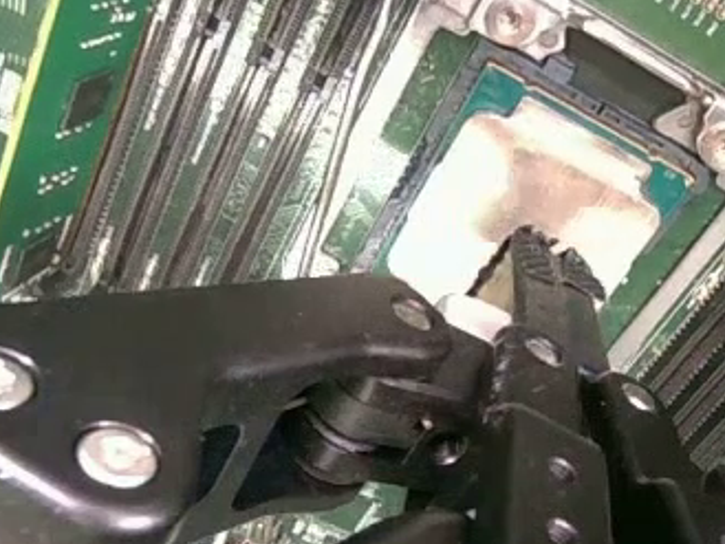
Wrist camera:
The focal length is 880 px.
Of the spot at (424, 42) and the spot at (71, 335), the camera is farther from the spot at (424, 42).
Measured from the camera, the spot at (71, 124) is 0.154m away.
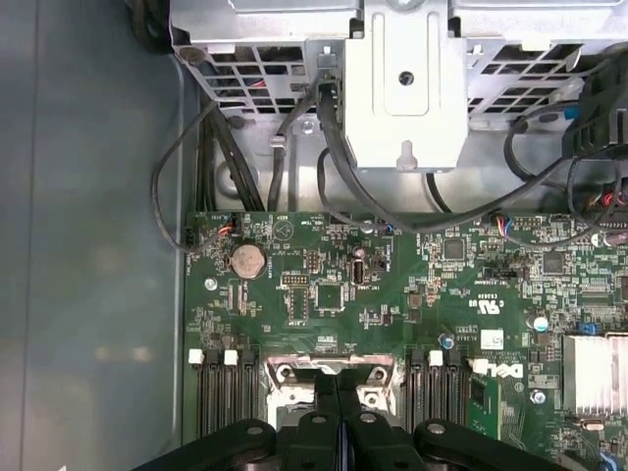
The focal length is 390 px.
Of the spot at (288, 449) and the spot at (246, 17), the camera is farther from the spot at (246, 17).
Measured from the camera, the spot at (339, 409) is 0.122m away.
